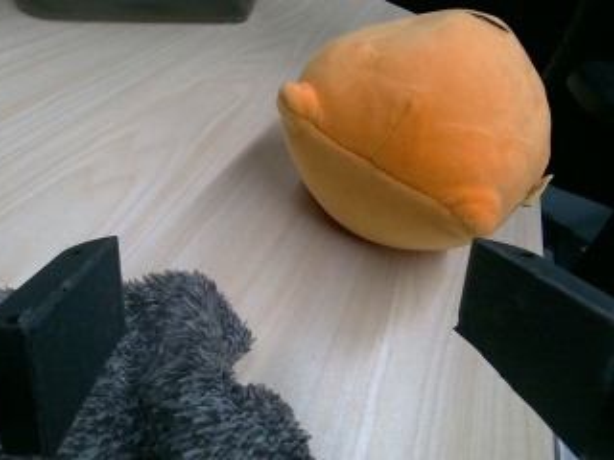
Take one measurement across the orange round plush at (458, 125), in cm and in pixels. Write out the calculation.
Actual size ≈ 11.7 cm
Edge pixels: (294, 164), (547, 105)
Apparent size = √((547 − 294)² + (164 − 105)²) = 260 px
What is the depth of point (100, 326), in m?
0.08
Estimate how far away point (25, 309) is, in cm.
6.5
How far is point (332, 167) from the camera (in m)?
0.19
